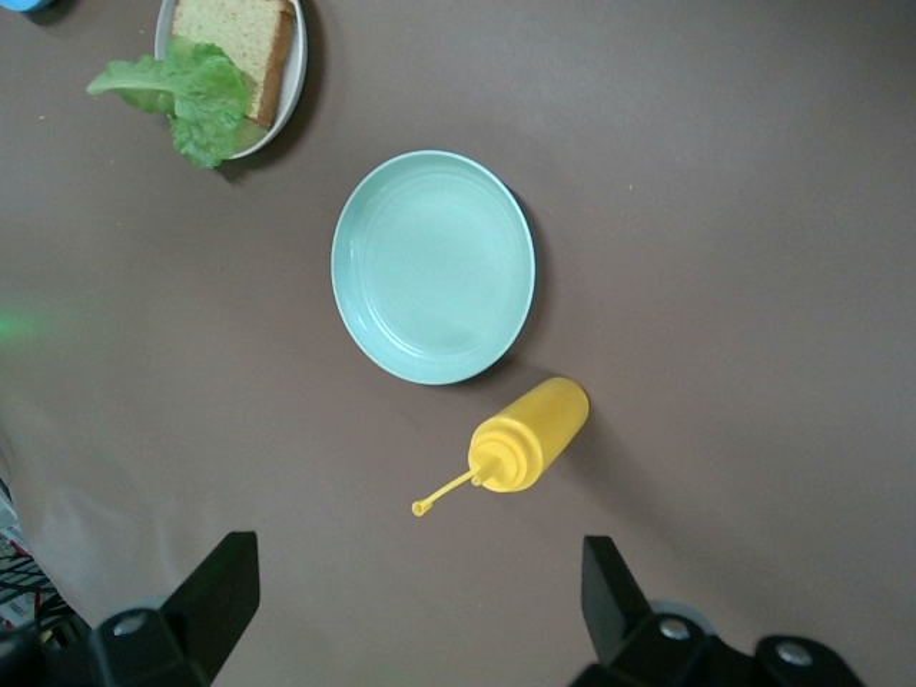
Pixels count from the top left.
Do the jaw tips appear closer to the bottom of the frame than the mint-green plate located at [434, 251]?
Yes.
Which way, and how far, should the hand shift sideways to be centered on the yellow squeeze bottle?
0.047 m to the right or so.
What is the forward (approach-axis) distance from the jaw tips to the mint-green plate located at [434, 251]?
Still 0.341 m.
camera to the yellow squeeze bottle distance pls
Looks like 0.332 m.
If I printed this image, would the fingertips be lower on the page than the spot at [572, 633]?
No.
